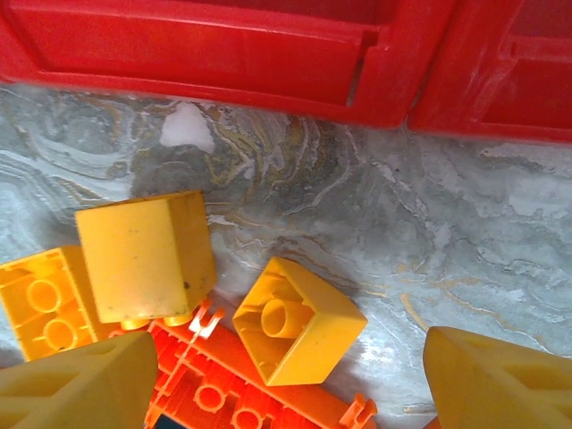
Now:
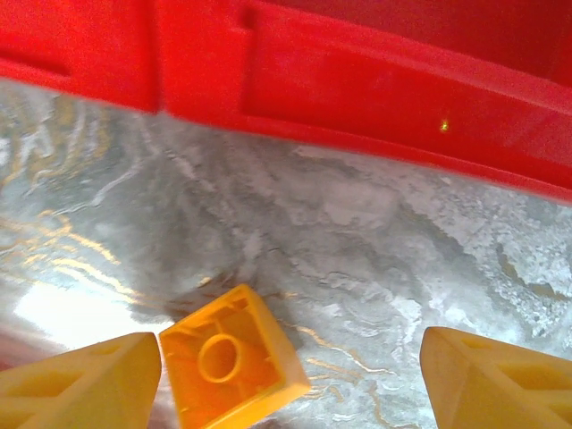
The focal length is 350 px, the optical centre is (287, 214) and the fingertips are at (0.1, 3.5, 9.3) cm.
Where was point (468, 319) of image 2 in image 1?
out of view
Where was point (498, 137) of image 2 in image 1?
out of view
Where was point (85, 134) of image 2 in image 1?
[309, 150]
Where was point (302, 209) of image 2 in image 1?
[488, 203]
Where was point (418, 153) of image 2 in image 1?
out of view
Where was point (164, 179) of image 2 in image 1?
[368, 182]
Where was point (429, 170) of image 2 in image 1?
out of view
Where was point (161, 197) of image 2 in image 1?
[366, 198]
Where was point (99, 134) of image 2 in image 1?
[319, 149]
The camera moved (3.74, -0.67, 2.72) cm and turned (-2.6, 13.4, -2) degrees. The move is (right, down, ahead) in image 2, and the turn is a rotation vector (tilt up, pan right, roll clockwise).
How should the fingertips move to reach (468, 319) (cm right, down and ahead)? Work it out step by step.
In image 1: out of view, so can't triangulate
Estimated depth ≈ 12.9 cm
Right of the camera = (x - centre x) * depth / focal length = (468 - 287) * 12.9 / 350 = 6.7 cm
Down from the camera = (y - centre y) * depth / focal length = (319 - 214) * 12.9 / 350 = 3.9 cm
Offset = (right, down, depth) - fingertips = (6.7, 3.9, 12.9) - (0.1, 3.5, 9.3) = (6.6, 0.4, 3.6) cm
Between the fingers? no
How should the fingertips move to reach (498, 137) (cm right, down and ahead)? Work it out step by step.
In image 1: out of view, so can't triangulate
Estimated depth ≈ 7.4 cm
Right of the camera = (x - centre x) * depth / focal length = (498 - 287) * 7.4 / 350 = 4.5 cm
Down from the camera = (y - centre y) * depth / focal length = (137 - 214) * 7.4 / 350 = -1.6 cm
Offset = (right, down, depth) - fingertips = (4.5, -1.6, 7.4) - (0.1, 3.5, 9.3) = (4.4, -5.1, -1.9) cm
Between the fingers? no
